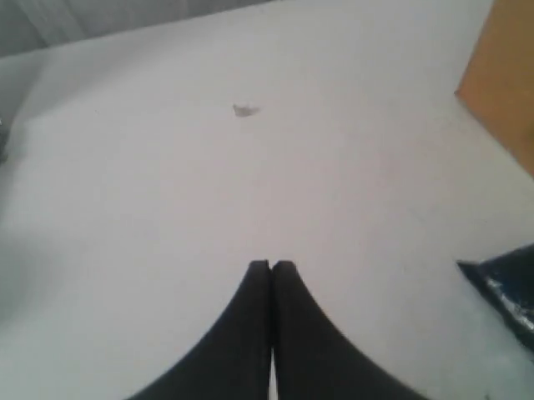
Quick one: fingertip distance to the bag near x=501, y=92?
About 28.0 cm.

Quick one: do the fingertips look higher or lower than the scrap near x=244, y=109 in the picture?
Lower.

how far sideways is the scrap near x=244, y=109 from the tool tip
Left by 2.4 cm.

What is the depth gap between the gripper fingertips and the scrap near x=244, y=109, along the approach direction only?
About 32.8 cm.

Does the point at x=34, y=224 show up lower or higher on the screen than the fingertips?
Higher.

